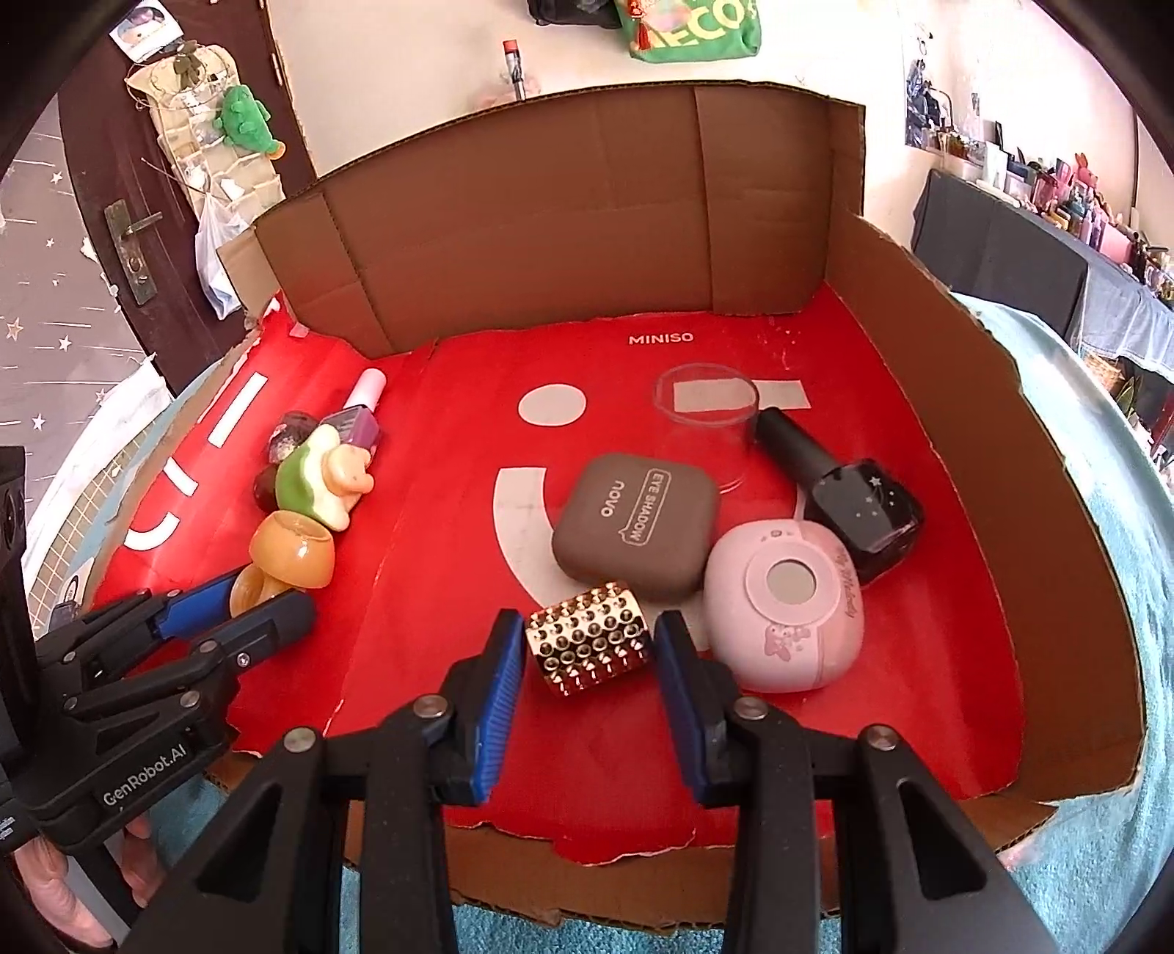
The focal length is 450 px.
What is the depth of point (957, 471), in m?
0.111
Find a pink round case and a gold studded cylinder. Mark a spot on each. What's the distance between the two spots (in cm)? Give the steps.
Pink round case: at (784, 610), depth ≈ 10.5 cm
Gold studded cylinder: at (593, 637), depth ≈ 11.0 cm
Offset in the image plane ≈ 4.9 cm
Depth offset = 11.0 - 10.5 = 0.5 cm
Distance = √(offset in the image plane² + depth offset²) = √(4.9² + 0.5²) = 4.9 cm
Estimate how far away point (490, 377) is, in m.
0.230
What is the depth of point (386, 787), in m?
0.055
